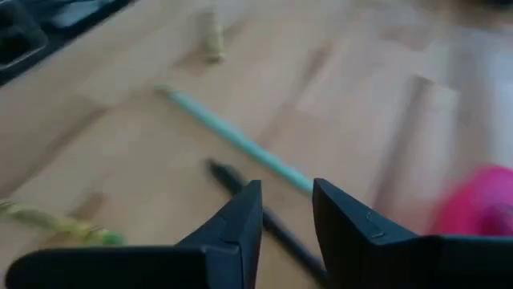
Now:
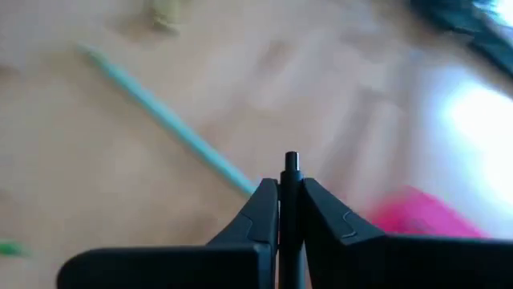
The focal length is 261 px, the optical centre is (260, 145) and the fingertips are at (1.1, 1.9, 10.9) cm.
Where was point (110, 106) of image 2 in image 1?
[179, 126]
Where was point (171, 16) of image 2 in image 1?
[219, 47]
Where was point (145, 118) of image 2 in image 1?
[207, 132]
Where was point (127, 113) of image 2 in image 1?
[193, 130]
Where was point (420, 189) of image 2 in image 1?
[498, 165]
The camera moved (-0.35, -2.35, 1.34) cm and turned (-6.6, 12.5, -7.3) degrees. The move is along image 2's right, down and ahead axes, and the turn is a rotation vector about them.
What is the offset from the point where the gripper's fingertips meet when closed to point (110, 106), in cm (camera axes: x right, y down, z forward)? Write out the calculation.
Same point in image 1: (179, 126)
Lens distortion: small
Without the rotation = (179, 126) rotated by (6.6, -12.5, 7.3) degrees = (114, 77)
Parallax in y = 77 − 106 = -29 px
Pixels from centre = 77 − 145 = -68 px
Depth = (focal length × move down − pixels from centre × move ahead) ÷ parallax = (261 × (-2.35) − (-68) × 1.34) ÷ (-29) = (-613.35 − (-91.12)) ÷ (-29) = -522.23 ÷ (-29) = 18.0 cm
Right of the camera ≈ -10.5 cm
Down from the camera ≈ -2.7 cm
From the fingertips = (right, down, depth) − fingertips = (-10.5, -2.7, 18.0) − (1.1, 1.9, 10.9) = (-11.6, -4.6, 7.1) cm
Between the fingers? no
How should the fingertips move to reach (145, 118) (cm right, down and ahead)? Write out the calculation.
Same point in image 1: (207, 132)
Lens distortion: small
Without the rotation = (207, 132) rotated by (6.6, -12.5, 7.3) degrees = (147, 88)
Parallax in y = 88 − 118 = -30 px
Pixels from centre = 88 − 145 = -57 px
Depth = (focal length × move down − pixels from centre × move ahead) ÷ parallax = (261 × (-2.35) − (-57) × 1.34) ÷ (-30) = (-613.35 − (-76.38)) ÷ (-30) = -536.97 ÷ (-30) = 17.9 cm
Right of the camera = (x − centre x) × depth ÷ focal length = (145 − 260) × 17.9 ÷ 261 = -7.9 cm
Down from the camera = (y − centre y) × depth ÷ focal length = (118 − 145) × 17.9 ÷ 261 = -1.9 cm
From the fingertips = (right, down, depth) − fingertips = (-7.9, -1.9, 17.9) − (1.1, 1.9, 10.9) = (-9.0, -3.8, 7.0) cm
Between the fingers? no
